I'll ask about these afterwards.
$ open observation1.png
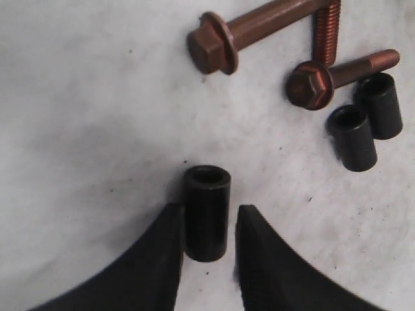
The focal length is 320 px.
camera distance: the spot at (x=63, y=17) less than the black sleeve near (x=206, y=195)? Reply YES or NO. YES
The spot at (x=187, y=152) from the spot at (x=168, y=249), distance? 4.1 centimeters
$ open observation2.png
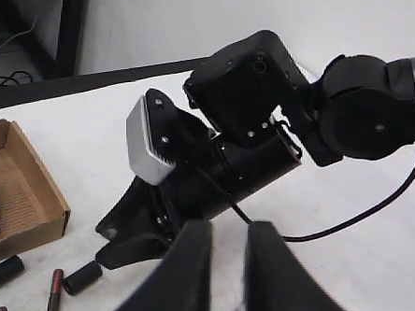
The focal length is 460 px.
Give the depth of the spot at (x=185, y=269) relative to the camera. 9.1 centimeters
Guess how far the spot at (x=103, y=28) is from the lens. 156.4 centimeters
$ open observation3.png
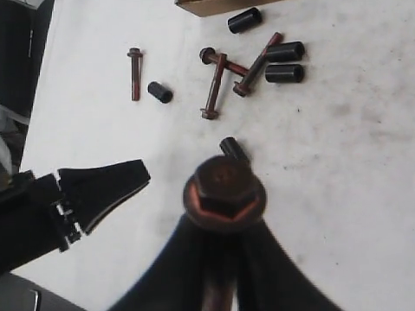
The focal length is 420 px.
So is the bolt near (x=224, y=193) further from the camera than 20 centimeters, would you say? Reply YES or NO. NO
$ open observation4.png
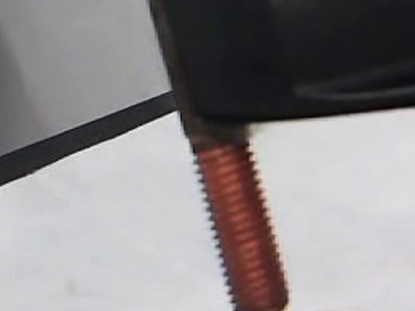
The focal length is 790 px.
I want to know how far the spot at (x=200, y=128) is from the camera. 11.7 centimeters
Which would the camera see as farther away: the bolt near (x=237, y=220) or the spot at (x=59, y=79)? the spot at (x=59, y=79)
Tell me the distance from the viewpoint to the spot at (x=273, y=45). 11.0 centimeters
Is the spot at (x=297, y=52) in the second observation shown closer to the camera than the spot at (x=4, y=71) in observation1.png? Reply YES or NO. NO
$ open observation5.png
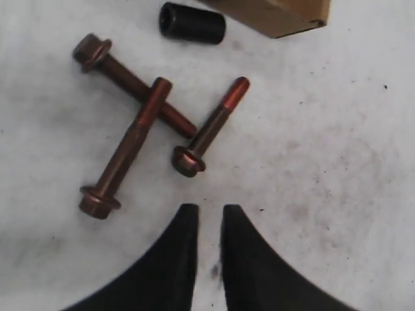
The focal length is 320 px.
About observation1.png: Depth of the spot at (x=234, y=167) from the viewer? 13.6 centimeters
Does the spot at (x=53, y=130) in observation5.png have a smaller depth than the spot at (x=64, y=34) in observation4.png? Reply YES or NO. YES
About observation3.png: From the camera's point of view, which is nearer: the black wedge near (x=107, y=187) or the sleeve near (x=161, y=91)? the black wedge
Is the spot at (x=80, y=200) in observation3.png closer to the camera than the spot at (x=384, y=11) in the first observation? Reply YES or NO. NO
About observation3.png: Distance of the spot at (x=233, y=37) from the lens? 46.4 centimeters
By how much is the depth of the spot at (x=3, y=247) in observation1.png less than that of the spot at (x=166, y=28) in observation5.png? 7.3 centimeters
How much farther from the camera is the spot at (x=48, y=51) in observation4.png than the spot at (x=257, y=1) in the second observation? 33.5 centimeters
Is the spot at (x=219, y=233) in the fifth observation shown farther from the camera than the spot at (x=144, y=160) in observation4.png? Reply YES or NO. NO
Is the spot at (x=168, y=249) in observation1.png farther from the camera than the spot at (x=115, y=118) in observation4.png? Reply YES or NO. NO
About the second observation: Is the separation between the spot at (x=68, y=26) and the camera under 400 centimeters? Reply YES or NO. YES
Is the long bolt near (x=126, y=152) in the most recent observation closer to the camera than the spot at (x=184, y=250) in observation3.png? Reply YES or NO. NO
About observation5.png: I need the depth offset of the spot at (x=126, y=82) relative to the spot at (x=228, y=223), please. 5.4 centimeters
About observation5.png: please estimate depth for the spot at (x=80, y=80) 15.3 centimeters
